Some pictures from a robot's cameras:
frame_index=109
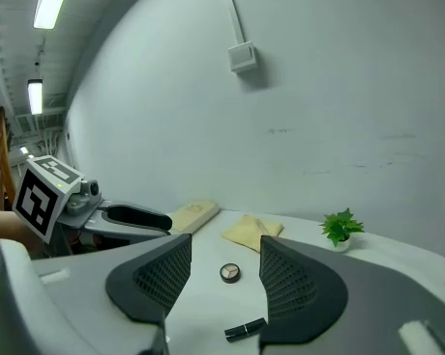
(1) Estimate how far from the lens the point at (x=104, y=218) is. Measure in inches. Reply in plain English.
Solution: Its depth is about 5.8 in.
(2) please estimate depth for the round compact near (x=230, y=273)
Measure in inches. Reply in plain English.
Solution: The round compact near (x=230, y=273) sits about 12.7 in away.
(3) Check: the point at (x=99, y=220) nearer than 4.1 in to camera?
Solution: No
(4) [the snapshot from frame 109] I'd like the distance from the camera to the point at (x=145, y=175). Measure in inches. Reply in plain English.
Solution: Looks like 35.5 in.
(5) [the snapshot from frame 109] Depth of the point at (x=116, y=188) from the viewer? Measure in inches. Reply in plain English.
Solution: Its depth is about 49.3 in.
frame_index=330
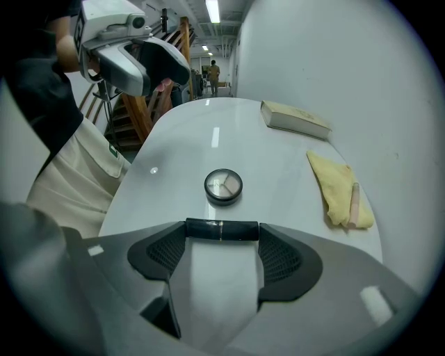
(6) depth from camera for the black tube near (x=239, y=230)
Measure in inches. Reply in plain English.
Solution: The camera is 4.2 in from the black tube near (x=239, y=230).
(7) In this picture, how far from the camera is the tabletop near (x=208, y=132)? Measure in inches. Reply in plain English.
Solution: I'd say 9.7 in.
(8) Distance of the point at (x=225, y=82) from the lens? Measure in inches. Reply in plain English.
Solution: The camera is 140.7 in from the point at (x=225, y=82).
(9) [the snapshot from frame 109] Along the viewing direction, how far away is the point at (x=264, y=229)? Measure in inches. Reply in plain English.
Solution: Depth: 17.8 in.
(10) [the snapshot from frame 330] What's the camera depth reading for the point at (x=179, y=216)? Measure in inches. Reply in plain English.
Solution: Somewhere near 4.8 in.
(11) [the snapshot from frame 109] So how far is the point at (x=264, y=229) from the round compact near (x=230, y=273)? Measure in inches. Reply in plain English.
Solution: About 7.2 in.
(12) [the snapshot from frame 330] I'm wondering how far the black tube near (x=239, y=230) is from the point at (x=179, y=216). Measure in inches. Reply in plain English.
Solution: Around 2.9 in, point to point.
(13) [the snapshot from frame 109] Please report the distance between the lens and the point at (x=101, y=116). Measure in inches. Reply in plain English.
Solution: The depth is 40.9 in.
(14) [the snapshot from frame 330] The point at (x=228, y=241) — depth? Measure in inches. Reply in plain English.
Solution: It's about 4.1 in away.
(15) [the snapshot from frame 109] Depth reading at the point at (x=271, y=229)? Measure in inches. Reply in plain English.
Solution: Its depth is about 17.8 in.
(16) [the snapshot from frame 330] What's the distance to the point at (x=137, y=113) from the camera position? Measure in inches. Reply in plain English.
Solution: It's 33.1 in away.
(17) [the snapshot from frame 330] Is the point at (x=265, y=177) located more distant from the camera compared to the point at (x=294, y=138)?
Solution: No
